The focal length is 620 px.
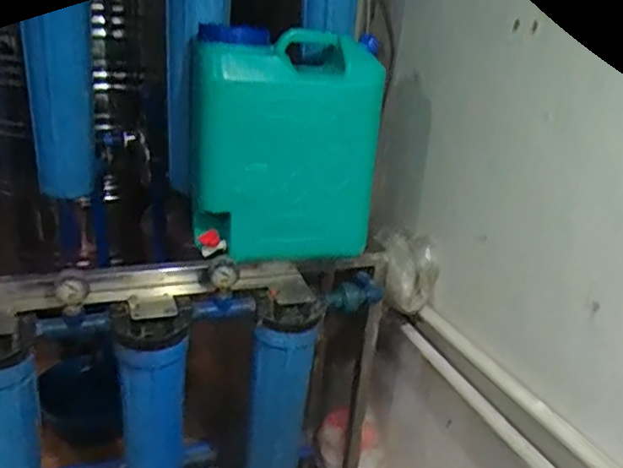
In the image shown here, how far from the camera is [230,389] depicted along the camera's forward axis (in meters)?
1.526

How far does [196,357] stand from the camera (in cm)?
152.4

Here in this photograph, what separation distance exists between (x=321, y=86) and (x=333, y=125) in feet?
0.226

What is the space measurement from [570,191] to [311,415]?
3.271ft

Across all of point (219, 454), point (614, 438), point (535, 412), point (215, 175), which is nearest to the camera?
point (614, 438)

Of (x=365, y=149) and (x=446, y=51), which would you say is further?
(x=446, y=51)

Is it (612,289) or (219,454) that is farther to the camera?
(219,454)

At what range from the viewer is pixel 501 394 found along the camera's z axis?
41.99 inches

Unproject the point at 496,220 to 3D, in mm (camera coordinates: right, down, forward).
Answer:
(321, -23, 1068)

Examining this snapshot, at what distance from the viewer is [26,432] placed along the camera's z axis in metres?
1.014

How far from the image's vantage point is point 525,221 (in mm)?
1000

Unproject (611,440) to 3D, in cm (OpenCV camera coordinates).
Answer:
(41.3, 28.4, 84.9)

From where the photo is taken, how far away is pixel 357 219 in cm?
113.2

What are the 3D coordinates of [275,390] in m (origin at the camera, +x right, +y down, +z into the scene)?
(-0.066, 0.289, 1.139)

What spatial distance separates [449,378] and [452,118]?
0.508 meters

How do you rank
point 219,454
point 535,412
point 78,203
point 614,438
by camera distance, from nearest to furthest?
point 614,438 → point 535,412 → point 219,454 → point 78,203

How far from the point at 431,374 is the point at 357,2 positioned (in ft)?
2.537

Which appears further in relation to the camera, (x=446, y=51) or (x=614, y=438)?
(x=446, y=51)

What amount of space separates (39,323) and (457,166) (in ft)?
2.575

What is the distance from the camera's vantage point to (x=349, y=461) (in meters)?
1.416

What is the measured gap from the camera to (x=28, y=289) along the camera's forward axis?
100.4 cm

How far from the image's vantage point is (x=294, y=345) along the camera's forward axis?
111.2cm

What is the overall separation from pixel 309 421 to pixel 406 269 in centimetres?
64.0
